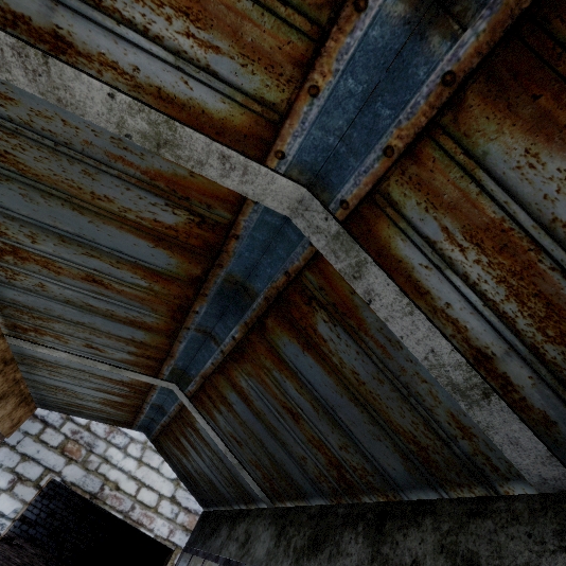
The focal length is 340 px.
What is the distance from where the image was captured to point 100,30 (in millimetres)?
1265

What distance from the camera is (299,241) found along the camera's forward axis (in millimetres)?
1838

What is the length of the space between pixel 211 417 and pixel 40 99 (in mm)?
3270

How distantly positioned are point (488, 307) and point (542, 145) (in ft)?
2.00

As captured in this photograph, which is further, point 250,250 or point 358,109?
point 250,250

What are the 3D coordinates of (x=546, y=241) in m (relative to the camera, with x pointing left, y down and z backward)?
(-0.89, -0.14, -1.14)

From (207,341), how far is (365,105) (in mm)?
2333

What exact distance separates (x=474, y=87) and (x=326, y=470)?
8.88ft

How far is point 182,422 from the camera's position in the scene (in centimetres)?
456

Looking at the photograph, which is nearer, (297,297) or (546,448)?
(546,448)

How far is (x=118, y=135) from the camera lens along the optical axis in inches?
62.3

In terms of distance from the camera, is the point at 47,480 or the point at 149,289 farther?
the point at 47,480

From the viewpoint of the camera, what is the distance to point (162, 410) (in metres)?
4.91

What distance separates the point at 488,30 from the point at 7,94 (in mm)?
1854

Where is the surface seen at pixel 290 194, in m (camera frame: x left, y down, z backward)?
(-0.04, -0.43, -1.67)

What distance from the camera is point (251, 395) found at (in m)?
2.97

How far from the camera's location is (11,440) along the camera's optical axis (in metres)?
5.53

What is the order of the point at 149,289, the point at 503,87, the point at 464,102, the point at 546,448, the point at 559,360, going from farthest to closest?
the point at 149,289 → the point at 546,448 → the point at 559,360 → the point at 464,102 → the point at 503,87

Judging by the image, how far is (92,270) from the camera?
2447 millimetres

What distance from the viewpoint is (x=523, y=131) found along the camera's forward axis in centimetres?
106

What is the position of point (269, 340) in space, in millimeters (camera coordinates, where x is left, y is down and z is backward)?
(94, 418, -2423)

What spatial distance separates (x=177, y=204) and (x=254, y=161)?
0.54m

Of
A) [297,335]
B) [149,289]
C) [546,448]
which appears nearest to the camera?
[546,448]
